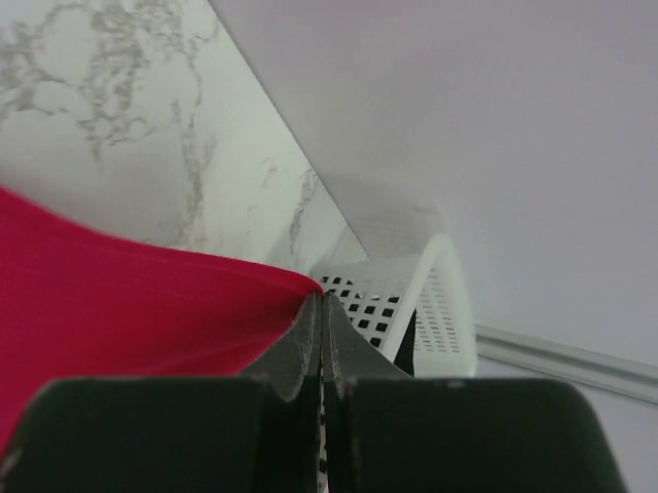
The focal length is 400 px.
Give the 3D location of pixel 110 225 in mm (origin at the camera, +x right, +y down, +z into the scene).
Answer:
(-104, -11, 192)

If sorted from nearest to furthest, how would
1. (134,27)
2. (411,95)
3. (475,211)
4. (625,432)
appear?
1. (134,27)
2. (411,95)
3. (475,211)
4. (625,432)

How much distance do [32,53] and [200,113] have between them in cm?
8.2

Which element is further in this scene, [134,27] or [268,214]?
[268,214]

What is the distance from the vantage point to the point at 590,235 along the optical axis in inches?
9.83

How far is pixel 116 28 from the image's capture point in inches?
7.14

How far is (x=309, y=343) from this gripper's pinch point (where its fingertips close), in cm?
5.2

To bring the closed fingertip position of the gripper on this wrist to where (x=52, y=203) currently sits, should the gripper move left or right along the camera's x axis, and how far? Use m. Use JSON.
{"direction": "left", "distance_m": 0.115}

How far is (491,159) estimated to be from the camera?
0.233m

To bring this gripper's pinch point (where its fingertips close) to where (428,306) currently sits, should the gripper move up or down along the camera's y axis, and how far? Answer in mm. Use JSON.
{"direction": "down", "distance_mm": 32}

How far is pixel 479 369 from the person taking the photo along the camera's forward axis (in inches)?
17.68

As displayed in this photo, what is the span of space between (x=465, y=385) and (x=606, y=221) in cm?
25.3

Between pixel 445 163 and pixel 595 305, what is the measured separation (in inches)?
7.07

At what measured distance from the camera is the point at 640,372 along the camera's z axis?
361 millimetres

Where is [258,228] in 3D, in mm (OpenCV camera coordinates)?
(-47, -13, 276)

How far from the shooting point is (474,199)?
0.881 feet

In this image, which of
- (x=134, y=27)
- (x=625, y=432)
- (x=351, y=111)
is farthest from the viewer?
(x=625, y=432)

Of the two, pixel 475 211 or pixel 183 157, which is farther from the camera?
pixel 475 211

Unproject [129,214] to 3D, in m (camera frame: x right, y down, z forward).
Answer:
(-0.098, -0.017, 0.199)

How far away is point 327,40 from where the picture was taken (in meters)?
0.211

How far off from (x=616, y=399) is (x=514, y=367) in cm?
9.1

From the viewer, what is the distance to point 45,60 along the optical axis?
0.528ft

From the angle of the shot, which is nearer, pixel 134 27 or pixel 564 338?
pixel 134 27

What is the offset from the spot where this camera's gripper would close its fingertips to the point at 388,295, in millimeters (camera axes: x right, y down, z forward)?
(40, 9, 105)

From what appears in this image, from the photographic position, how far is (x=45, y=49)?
16.0cm

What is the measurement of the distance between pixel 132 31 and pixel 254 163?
0.330 feet
